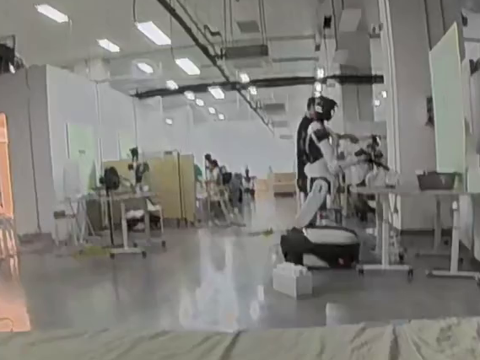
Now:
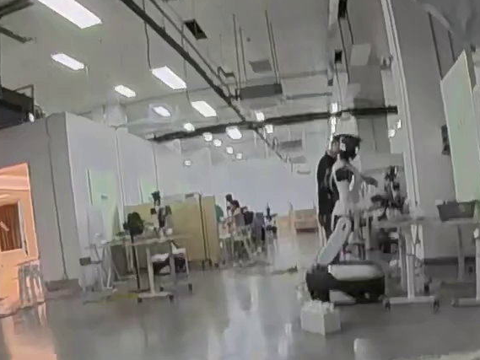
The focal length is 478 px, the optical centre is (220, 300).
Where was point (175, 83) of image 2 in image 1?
[160, 39]
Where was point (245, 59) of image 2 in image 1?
[233, 19]
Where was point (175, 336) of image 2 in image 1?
[146, 293]
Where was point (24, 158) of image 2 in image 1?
[2, 109]
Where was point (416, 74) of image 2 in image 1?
[404, 43]
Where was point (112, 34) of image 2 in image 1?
out of view
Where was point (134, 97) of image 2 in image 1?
[117, 52]
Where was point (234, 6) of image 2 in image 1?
out of view
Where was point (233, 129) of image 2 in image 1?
[216, 89]
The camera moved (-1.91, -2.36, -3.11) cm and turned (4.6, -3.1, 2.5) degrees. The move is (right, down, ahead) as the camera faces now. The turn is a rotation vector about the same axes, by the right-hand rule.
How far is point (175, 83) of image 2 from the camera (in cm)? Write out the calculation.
Same point in image 1: (160, 39)
Lens distortion: too large to triangulate
Estimated depth ≈ 743.5 cm
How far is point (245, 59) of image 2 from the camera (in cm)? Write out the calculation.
Same point in image 1: (233, 19)
Lens distortion: too large to triangulate
Estimated depth ≈ 749.2 cm
